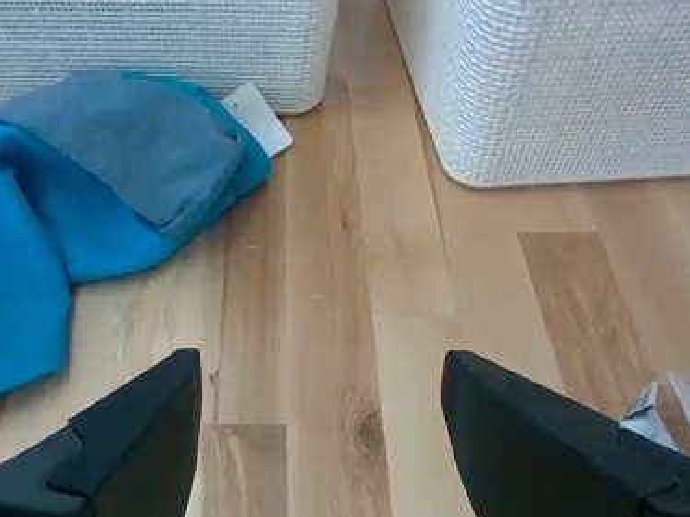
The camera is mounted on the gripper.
- the spot at pixel (108, 147) compared to the spot at pixel (663, 252), nearer: The spot at pixel (108, 147)
- the spot at pixel (523, 408) depth value: 8.3 cm
- measured depth of the spot at pixel (394, 95): 42.8 cm
